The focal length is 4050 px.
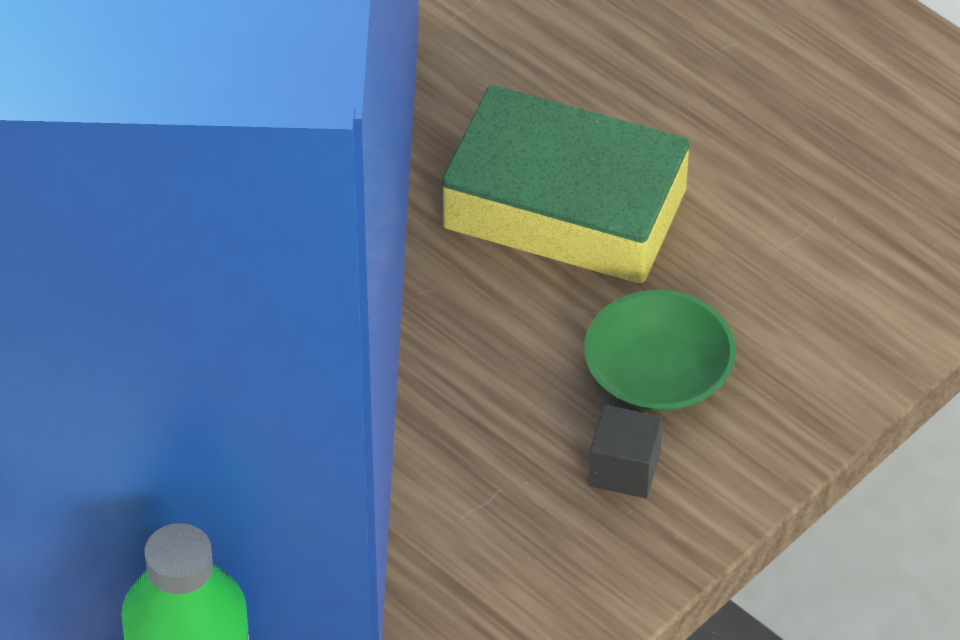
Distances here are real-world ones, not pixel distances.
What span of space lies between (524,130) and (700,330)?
0.481 ft

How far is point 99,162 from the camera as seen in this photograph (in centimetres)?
167.4

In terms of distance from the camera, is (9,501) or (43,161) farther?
(9,501)

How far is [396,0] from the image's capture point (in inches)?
76.81

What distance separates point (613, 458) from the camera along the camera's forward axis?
79.46 inches

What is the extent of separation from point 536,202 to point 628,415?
140 millimetres

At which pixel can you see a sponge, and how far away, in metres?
[565, 183], 2.116 metres

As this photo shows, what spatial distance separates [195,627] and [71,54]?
0.975ft

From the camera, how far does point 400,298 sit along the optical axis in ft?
6.875

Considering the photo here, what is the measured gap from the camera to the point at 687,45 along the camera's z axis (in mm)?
2232

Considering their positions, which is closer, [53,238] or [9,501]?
[53,238]

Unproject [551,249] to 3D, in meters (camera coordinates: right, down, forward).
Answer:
(0.038, -0.037, 2.128)

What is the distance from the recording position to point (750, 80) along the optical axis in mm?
2215

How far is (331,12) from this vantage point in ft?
5.557

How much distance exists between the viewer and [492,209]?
6.956 ft

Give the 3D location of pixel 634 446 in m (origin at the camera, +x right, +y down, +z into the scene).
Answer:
(0.077, 0.063, 2.020)

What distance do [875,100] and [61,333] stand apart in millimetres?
608

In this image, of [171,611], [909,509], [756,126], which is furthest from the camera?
[909,509]

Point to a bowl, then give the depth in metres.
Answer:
[660,350], 2.092 metres
